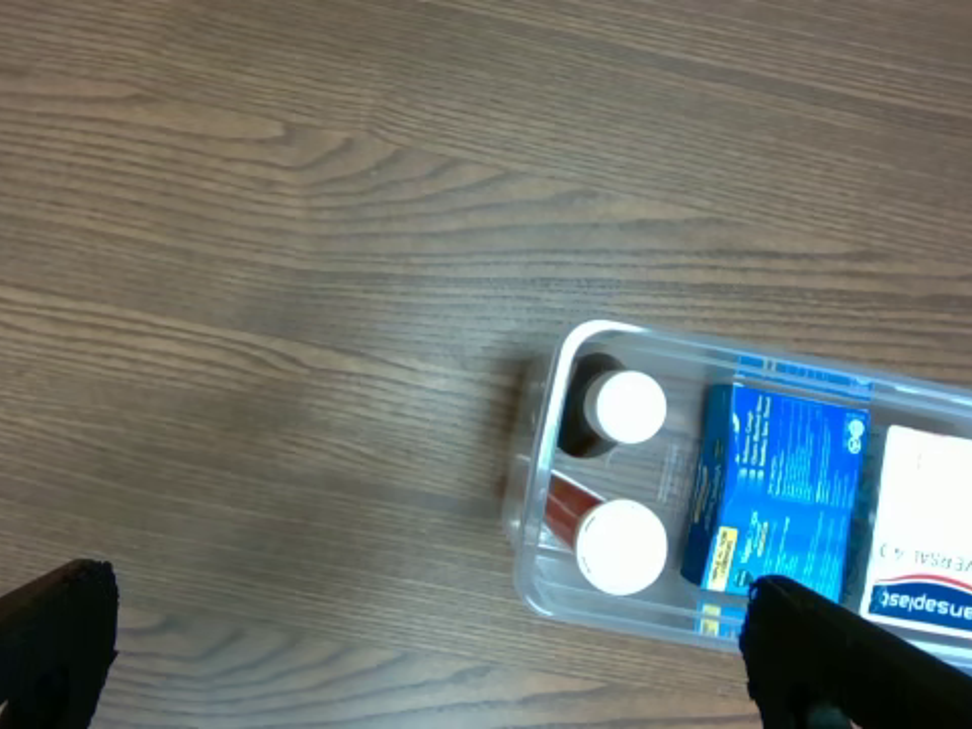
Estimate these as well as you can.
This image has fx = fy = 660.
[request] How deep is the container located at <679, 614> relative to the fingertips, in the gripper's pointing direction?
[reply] 0.165 m
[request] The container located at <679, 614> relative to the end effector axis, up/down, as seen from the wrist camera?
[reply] 0.179 m down
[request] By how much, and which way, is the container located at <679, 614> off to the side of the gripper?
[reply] 0.124 m to the right
